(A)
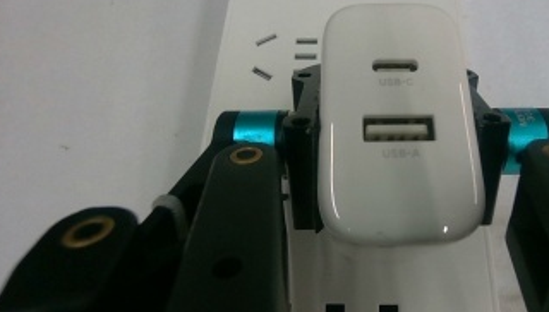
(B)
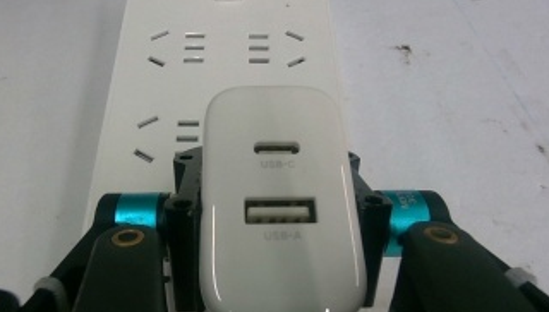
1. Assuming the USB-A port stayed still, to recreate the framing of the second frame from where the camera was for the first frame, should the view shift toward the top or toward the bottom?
toward the top
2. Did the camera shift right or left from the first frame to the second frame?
right
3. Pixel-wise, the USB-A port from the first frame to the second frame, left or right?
left
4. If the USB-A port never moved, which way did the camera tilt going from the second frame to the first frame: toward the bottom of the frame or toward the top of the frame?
toward the bottom of the frame
